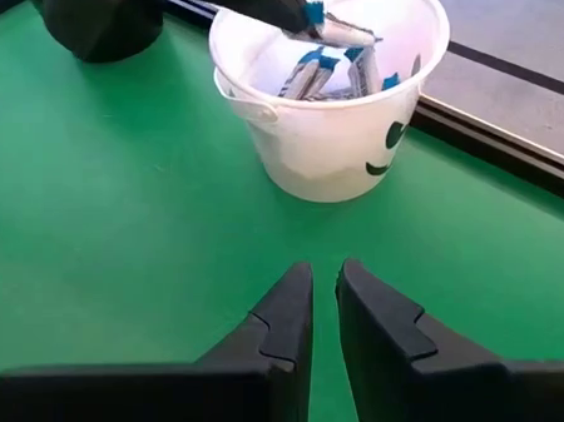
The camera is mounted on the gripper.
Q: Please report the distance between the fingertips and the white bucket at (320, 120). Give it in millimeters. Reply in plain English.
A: Distance from the claw tips to the white bucket is estimated at 131mm.
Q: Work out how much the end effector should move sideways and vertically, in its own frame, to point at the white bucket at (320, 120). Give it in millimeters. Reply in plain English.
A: The in-plane displacement from the gripper axis to the white bucket at (320, 120) amounts to 6mm to the right and 23mm up.
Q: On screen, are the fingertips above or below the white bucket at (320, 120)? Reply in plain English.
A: The fingertips appear below the white bucket at (320, 120) in the photo.
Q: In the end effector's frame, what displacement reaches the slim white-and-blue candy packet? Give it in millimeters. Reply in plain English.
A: To bring the fingertips to the slim white-and-blue candy packet, the gripper must move 22mm to the right, 69mm up and 166mm forward.
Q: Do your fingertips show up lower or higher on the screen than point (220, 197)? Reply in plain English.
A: In the picture, the fingertips appear lower than point (220, 197).
